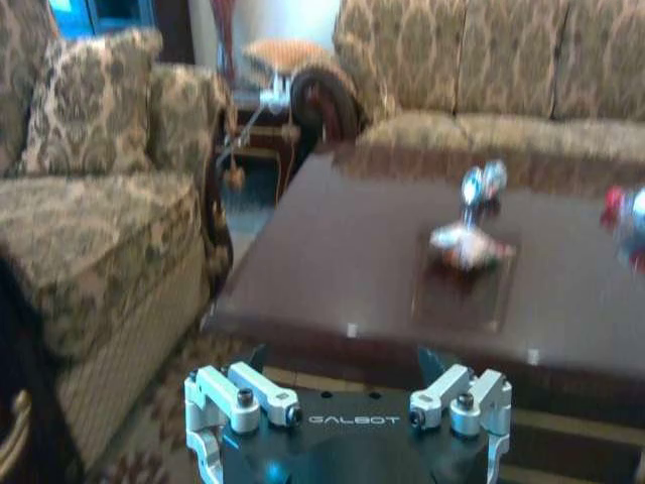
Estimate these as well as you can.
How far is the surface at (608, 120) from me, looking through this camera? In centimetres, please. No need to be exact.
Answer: ~177 cm.
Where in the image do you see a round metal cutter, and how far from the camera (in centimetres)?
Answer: Round metal cutter not visible.
